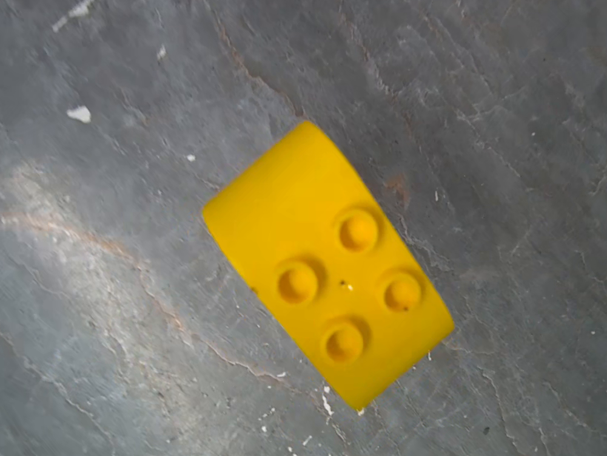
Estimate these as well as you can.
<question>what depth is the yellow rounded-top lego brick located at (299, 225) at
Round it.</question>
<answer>9 cm</answer>
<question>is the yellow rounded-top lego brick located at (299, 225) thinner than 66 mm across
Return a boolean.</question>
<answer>true</answer>
